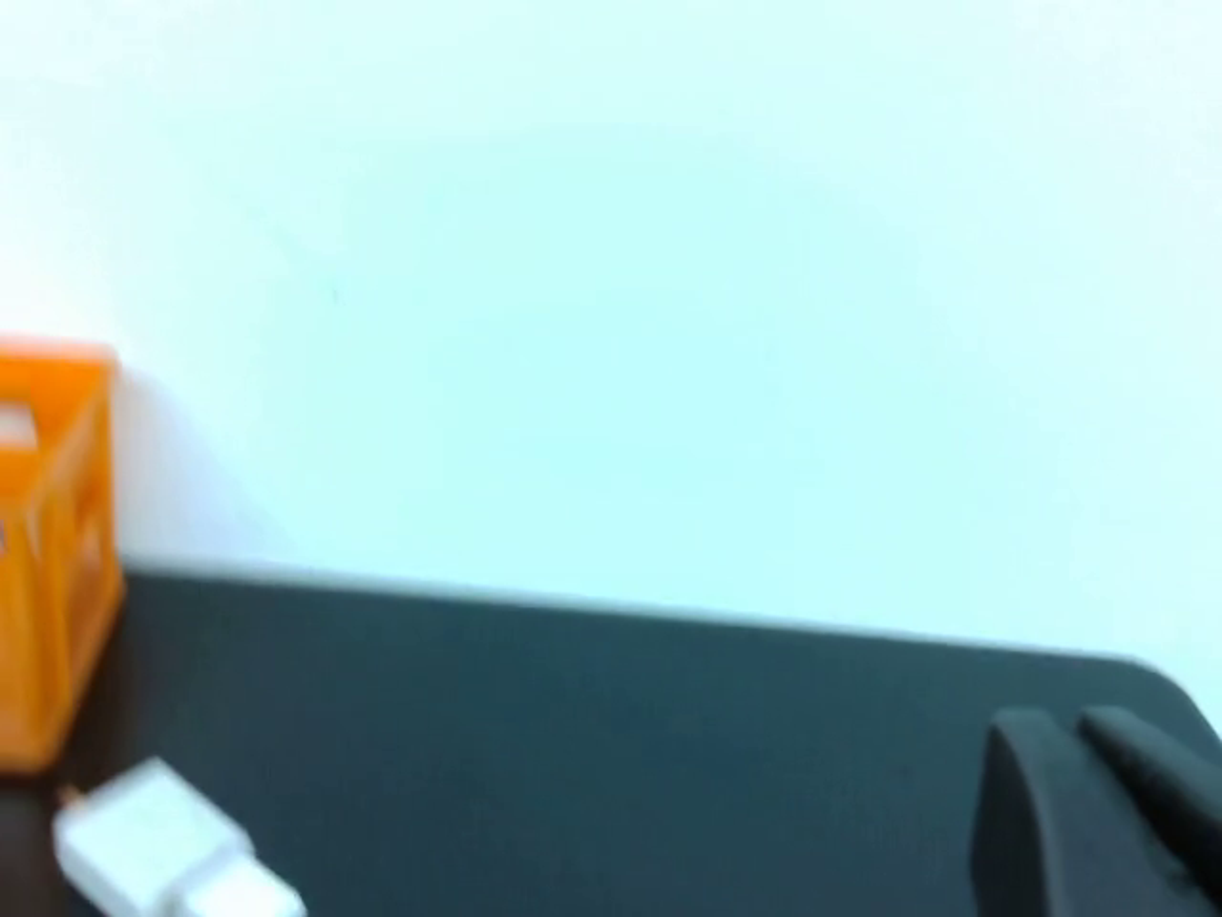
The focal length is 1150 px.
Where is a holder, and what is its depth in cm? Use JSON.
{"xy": [48, 554], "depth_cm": 44.6}
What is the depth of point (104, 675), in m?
0.520
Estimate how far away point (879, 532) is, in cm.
61.1
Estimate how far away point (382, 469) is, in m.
0.578
